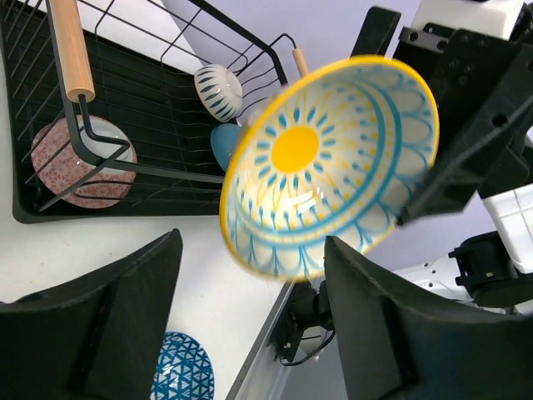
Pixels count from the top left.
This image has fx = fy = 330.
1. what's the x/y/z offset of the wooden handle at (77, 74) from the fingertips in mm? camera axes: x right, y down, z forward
(-128, -108, 80)
